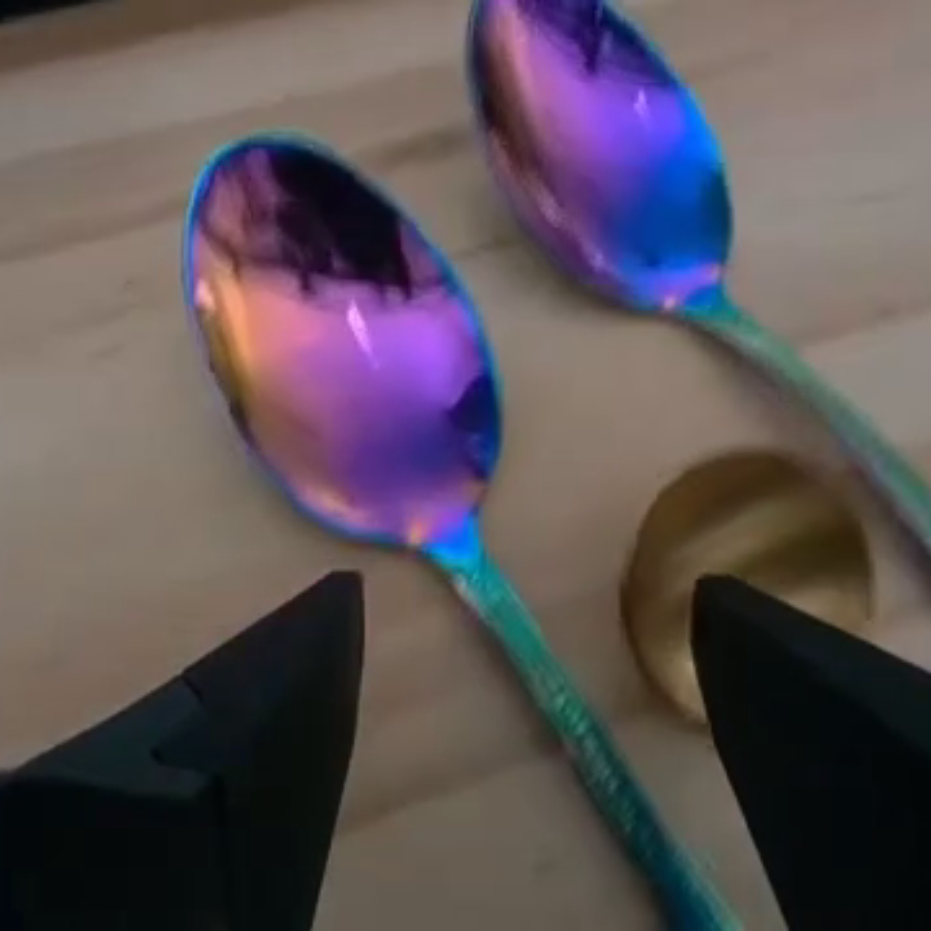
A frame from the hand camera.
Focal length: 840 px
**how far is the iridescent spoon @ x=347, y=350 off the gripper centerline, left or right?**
Left: 2.6 cm.

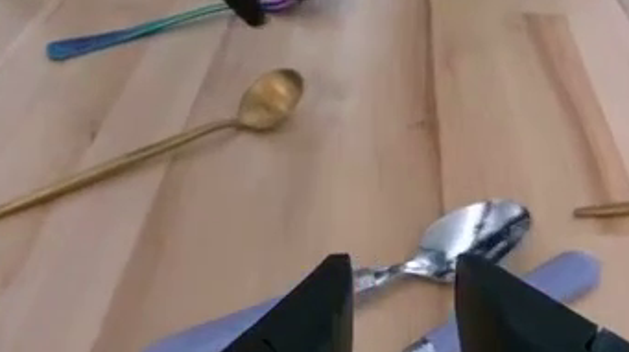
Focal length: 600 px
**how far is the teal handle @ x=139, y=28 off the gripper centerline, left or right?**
Left: 15.8 cm.

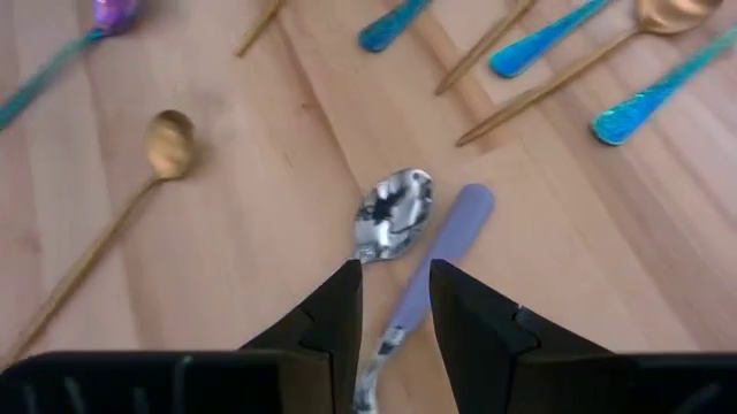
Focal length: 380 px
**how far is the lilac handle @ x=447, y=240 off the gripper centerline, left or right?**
Right: 3.1 cm.

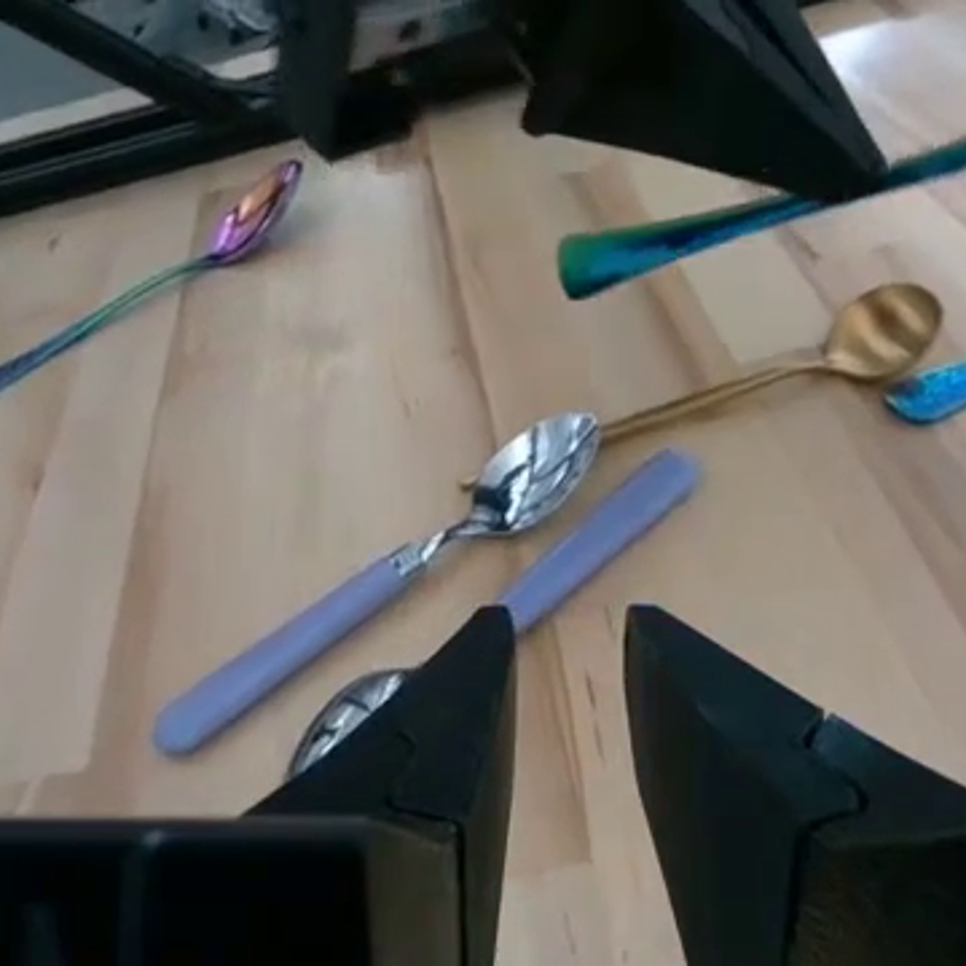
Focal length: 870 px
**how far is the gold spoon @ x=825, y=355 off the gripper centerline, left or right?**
Right: 10.9 cm.

